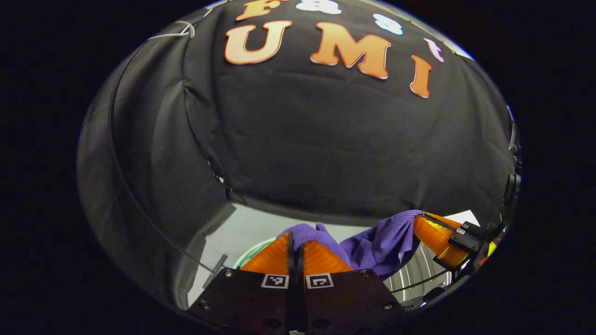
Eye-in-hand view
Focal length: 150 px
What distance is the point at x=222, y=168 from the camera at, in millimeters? The depth is 873 millimeters.
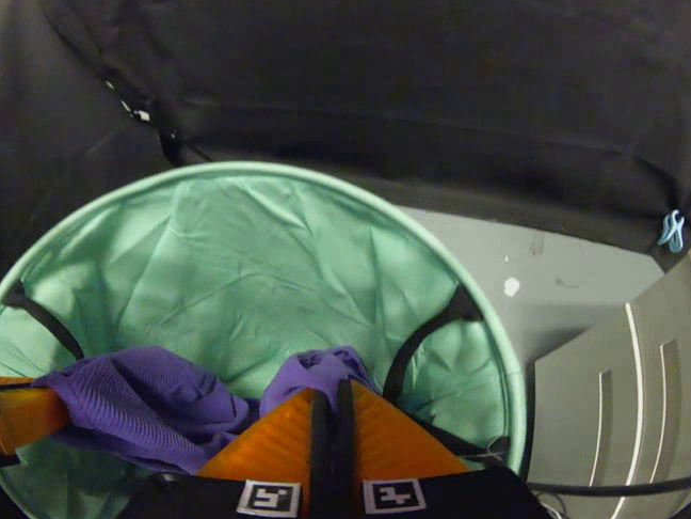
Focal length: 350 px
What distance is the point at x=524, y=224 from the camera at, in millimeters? The depth is 874 millimeters.
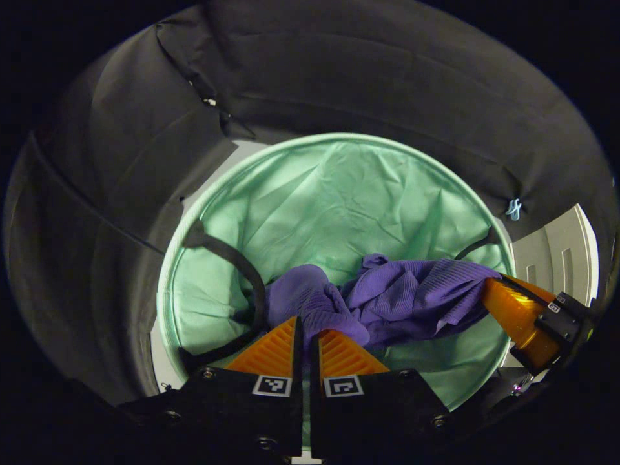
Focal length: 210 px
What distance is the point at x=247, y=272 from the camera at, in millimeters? The depth is 161 millimeters.
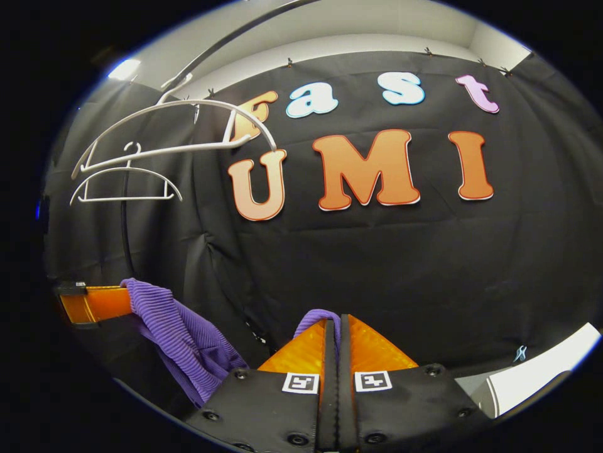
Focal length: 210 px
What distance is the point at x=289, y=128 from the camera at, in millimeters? The depth is 764 millimeters.
